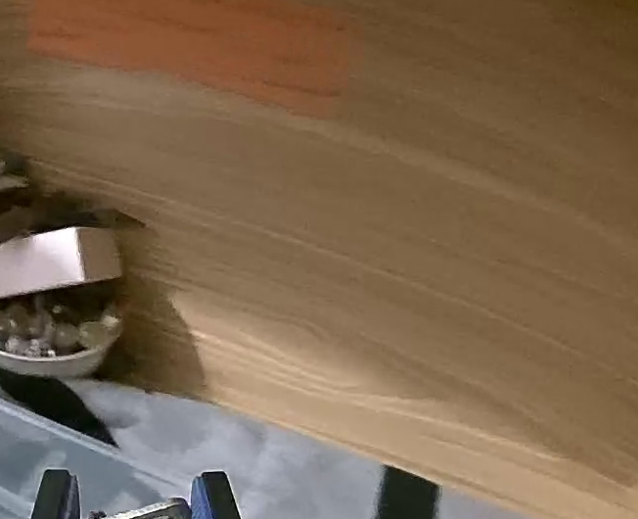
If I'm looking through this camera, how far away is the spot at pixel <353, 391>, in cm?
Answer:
41.5 centimetres, roughly.
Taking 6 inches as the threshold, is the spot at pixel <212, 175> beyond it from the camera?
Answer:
Yep
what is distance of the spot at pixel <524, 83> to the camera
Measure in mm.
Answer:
Maybe 331 millimetres.
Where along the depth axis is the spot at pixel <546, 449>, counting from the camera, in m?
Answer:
About 0.407 metres.
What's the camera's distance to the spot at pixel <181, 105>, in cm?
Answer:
Estimated at 36.3 centimetres.
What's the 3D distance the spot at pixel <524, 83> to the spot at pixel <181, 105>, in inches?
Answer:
It's about 8.2 inches.
